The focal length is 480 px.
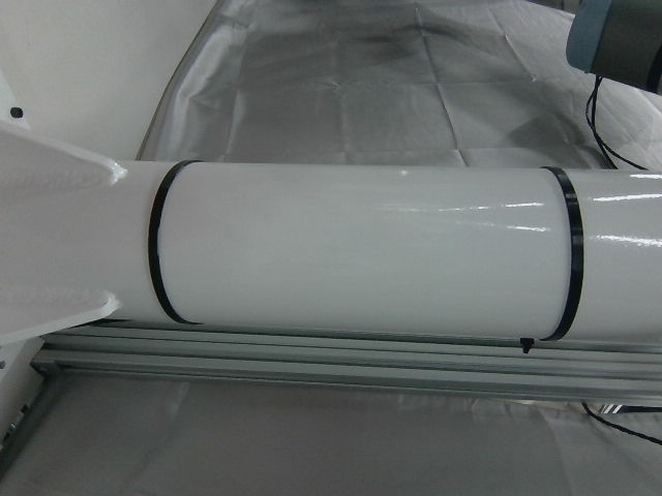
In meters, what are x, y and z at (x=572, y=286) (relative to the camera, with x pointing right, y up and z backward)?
(0.116, -0.019, -0.230)

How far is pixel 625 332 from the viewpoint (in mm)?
245

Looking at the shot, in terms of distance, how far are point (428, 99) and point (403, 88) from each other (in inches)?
2.02

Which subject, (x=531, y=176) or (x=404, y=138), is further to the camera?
(x=404, y=138)

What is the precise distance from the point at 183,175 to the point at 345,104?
0.628 metres

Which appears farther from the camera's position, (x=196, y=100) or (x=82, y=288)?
(x=196, y=100)

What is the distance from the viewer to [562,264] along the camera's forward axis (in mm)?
228

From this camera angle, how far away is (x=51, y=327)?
0.733 feet

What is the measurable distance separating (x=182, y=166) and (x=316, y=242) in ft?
0.276

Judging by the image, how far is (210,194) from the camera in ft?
0.784

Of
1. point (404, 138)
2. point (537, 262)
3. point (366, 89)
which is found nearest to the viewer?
point (537, 262)

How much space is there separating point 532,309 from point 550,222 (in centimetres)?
4.4

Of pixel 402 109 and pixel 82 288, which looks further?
pixel 402 109

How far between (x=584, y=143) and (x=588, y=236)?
64.5 centimetres

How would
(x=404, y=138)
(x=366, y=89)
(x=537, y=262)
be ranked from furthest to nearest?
(x=366, y=89)
(x=404, y=138)
(x=537, y=262)

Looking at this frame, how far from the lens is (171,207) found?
0.236m

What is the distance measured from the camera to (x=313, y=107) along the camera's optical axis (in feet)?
2.709

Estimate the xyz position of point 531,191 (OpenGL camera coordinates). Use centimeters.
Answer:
(9.9, 2.8, -23.7)

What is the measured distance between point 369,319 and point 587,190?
0.126 metres

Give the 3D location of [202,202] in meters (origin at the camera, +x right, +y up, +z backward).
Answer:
(-0.065, 0.023, -0.237)

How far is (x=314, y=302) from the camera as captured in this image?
244 mm

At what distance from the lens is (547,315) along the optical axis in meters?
0.240

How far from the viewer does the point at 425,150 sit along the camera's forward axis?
2.499ft
